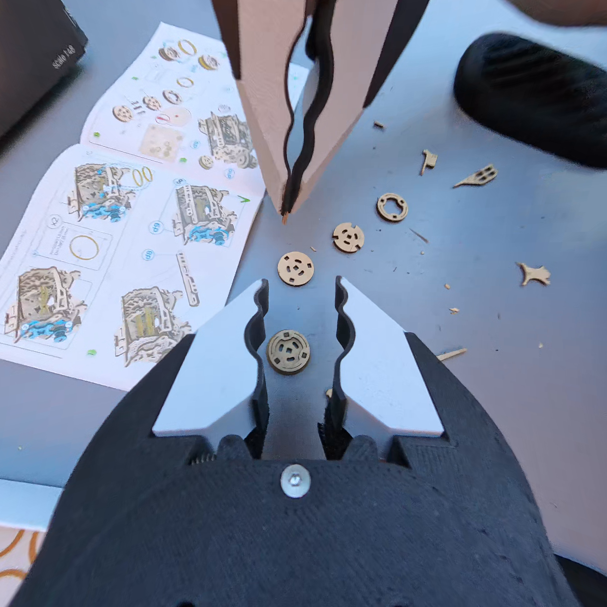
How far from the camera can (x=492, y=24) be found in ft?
0.97

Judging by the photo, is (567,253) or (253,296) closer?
(253,296)

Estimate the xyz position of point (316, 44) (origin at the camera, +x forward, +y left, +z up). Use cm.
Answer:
(11.5, -0.6, 11.7)

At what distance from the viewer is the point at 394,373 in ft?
0.25

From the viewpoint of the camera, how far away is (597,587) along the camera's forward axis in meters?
0.13

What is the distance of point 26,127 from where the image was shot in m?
0.19

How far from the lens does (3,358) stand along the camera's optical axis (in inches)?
5.76

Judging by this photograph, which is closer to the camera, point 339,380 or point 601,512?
point 339,380

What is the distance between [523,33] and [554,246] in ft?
0.93

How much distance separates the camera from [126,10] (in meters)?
0.23

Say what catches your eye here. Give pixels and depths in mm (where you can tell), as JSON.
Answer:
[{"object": "notched disc", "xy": [348, 237], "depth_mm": 195}, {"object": "pin", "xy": [284, 218], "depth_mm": 161}, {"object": "ring", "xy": [392, 207]}, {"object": "open instruction booklet", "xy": [131, 229], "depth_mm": 172}, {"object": "stacked round wooden disc", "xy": [288, 351], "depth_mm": 165}, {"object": "holed disc", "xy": [295, 268], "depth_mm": 183}]

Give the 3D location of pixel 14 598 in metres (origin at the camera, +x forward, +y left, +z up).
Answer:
(0.041, 0.046, -0.047)

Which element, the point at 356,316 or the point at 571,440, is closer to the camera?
the point at 356,316

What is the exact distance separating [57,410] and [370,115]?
0.32 metres

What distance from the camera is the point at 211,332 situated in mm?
94

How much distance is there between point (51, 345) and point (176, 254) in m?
0.09

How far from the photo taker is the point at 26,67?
0.17 meters

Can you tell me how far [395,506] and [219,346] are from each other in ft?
0.22
